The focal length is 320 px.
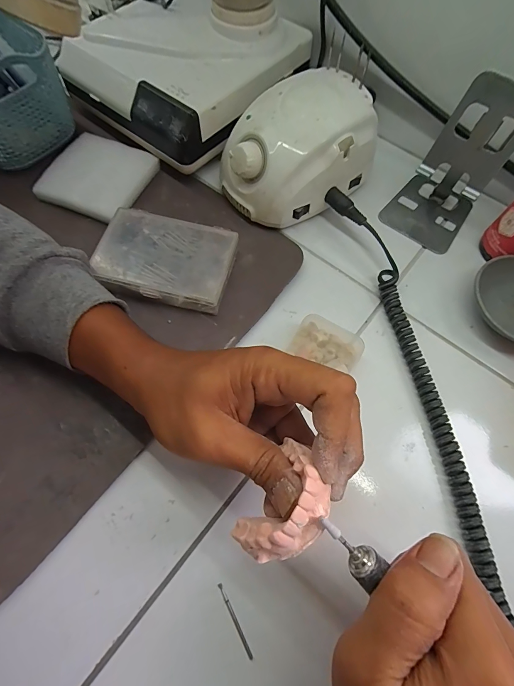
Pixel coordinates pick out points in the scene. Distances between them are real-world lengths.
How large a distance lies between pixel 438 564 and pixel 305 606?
0.109 m

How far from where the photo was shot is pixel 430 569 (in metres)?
0.145

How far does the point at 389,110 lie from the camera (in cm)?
38.4

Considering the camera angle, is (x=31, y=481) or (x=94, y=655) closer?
(x=94, y=655)

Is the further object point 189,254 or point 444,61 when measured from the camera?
point 444,61

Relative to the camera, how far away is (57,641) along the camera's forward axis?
0.655 feet

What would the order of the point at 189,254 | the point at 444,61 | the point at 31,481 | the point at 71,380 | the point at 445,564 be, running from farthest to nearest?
the point at 444,61 → the point at 189,254 → the point at 71,380 → the point at 31,481 → the point at 445,564

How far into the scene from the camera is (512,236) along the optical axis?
0.973 feet

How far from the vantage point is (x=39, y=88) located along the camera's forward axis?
0.307 meters

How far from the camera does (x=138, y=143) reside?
35.0 cm

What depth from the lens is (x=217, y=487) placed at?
23.9 cm

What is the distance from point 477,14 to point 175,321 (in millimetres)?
532

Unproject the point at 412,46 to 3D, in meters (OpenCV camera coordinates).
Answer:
(0.201, -0.383, 0.428)

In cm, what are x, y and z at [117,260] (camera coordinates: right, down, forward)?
(-12.4, -7.3, 28.5)

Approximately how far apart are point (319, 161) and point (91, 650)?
397mm

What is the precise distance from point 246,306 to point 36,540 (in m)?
0.233

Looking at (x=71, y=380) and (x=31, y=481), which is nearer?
(x=31, y=481)

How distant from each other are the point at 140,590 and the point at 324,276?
284mm

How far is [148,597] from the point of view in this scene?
0.211 meters

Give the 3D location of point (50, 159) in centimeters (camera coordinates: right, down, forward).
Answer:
(-22.2, -19.7, 34.7)

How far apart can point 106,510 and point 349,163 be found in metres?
0.358

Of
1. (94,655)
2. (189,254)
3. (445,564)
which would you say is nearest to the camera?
(445,564)

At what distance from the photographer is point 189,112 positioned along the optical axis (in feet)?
0.990
